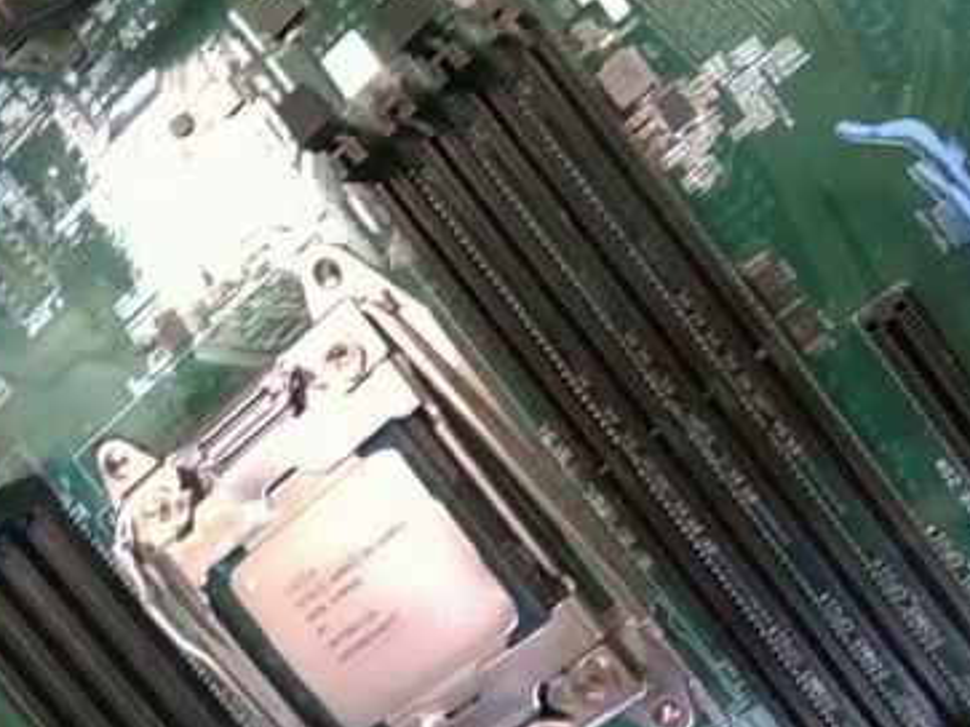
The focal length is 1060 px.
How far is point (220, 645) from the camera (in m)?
0.20
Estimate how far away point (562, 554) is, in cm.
17.9
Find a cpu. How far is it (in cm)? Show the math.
Location: (370, 597)
Edge pixels: (298, 513), (437, 682)
Apparent span = √((437 - 298)² + (682 - 513)²) = 219 px
True span ≈ 3.8 cm
Distance = focal length · true span / apparent span = 1060 · 3.8 / 219 = 18.4 cm
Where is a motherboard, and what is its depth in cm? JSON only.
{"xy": [829, 204], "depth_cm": 15.8}
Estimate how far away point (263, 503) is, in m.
0.18
